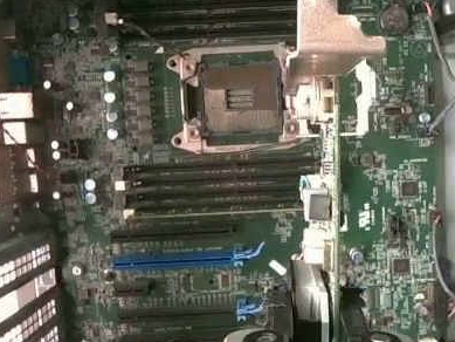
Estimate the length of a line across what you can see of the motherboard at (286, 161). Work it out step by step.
Physical size: about 28.5 cm
Edge pixels: (51, 182), (435, 149)
Size in the image = sqrt((435 - 51)^2 + (182 - 149)^2) = 385 px
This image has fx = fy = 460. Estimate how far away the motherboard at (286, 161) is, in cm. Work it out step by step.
Depth = focal length * physical size / size in the image = 460 * 28.5 / 385 = 34.1 cm
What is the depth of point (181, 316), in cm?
34.6
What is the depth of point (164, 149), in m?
0.338
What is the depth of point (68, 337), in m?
0.350
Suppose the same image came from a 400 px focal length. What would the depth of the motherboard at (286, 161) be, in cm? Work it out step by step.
Depth = focal length * physical size / size in the image = 400 * 28.5 / 385 = 29.6 cm
